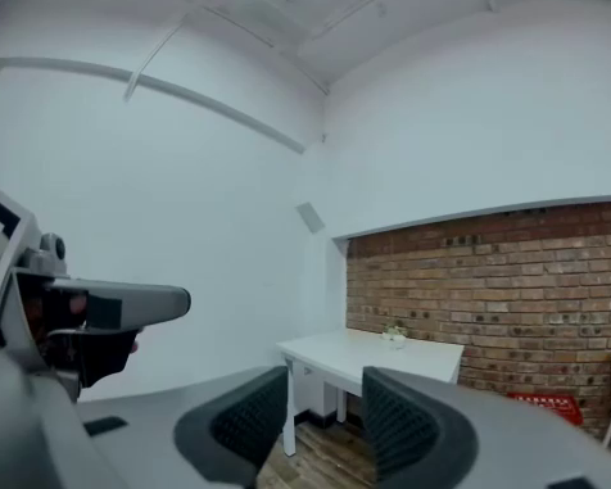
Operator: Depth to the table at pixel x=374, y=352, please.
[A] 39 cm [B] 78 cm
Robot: B
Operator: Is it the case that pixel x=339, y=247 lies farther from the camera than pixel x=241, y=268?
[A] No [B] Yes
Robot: B
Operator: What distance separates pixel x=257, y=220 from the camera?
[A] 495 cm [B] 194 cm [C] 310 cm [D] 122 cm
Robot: D
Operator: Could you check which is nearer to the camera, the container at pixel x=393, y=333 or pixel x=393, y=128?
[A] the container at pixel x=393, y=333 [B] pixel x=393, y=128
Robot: A
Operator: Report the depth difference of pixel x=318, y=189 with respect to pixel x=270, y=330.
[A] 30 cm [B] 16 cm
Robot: A
